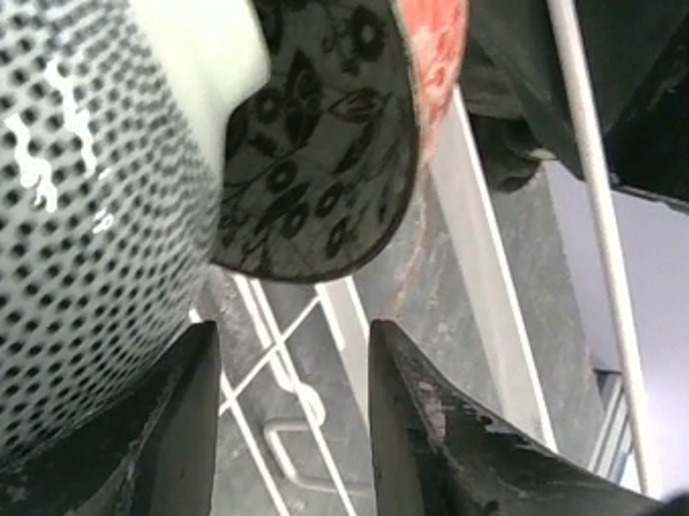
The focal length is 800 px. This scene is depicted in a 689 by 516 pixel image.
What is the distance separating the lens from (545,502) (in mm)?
67

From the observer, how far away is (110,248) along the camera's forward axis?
8.2cm

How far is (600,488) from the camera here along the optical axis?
0.242 ft

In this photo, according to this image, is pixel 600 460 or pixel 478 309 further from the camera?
pixel 600 460

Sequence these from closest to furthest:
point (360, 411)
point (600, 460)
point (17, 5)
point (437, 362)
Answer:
point (17, 5) → point (360, 411) → point (437, 362) → point (600, 460)

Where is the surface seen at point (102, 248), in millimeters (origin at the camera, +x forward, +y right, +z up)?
(81, -25, 1)

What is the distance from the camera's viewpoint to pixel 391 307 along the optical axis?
390 mm

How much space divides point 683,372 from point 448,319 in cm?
33.3

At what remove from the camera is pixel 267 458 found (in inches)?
12.16

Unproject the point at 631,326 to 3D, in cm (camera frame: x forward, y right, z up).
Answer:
(20.7, 7.3, -1.7)

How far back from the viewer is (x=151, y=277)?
3.55 inches

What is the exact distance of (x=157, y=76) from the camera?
3.38 inches

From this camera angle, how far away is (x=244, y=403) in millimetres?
299

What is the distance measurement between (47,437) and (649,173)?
0.545 feet

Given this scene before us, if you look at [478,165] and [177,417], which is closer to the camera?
[177,417]

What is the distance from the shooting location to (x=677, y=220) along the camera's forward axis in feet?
1.96

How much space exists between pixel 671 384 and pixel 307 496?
1.530 feet

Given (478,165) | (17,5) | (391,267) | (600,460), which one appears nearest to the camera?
(17,5)

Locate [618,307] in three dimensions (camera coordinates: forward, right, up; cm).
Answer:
(20.2, 6.8, -1.2)

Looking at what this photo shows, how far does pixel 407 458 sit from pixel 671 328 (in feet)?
2.04

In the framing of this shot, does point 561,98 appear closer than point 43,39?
No

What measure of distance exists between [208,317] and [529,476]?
0.706ft
